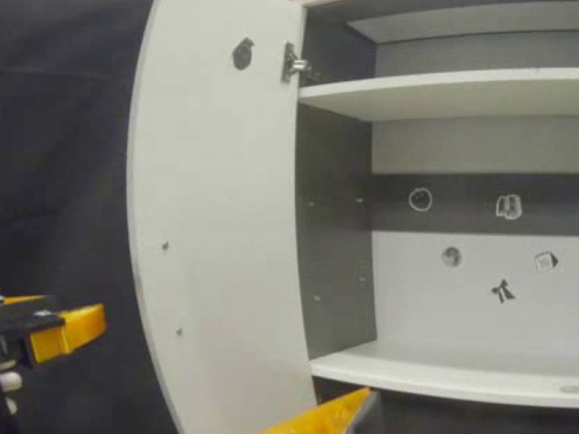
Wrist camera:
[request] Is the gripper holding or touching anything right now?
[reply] The gripper doesn't appear to be holding anything, and I can't tell if it's touching something.
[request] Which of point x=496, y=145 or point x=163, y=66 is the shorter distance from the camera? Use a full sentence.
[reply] Between point x=496, y=145 and point x=163, y=66, the lens is nearest to point x=163, y=66.
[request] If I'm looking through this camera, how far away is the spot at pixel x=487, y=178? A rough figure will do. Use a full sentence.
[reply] The distance from the camera to the spot at pixel x=487, y=178 is 0.77 meters.
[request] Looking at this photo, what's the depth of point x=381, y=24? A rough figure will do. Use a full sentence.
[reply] Point x=381, y=24 sits 0.69 meters from the camera.
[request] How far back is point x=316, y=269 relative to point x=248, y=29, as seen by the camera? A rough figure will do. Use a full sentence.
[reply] Point x=316, y=269 is farther from the camera than point x=248, y=29 by 0.21 meters.
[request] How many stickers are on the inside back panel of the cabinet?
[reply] There are five stickers on the back panel.
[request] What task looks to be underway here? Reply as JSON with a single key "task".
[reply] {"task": "opening or closing a cabinet door"}
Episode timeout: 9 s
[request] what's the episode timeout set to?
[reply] The episode timeout is 9 s.
